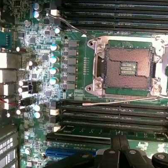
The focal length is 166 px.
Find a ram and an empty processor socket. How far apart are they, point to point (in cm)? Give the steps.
Ram: pixel (97, 135), depth ~ 19.1 cm
Empty processor socket: pixel (127, 68), depth ~ 20.3 cm
Offset in the image plane ~ 8.6 cm
Depth offset = 20.3 - 19.1 = 1.2 cm
Distance = sqrt(offset in the image plane**2 + depth offset**2) = sqrt(8.6**2 + 1.2**2) = 8.7 cm
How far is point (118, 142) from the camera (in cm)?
13.5
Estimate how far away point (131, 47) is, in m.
0.200
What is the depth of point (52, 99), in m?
0.217
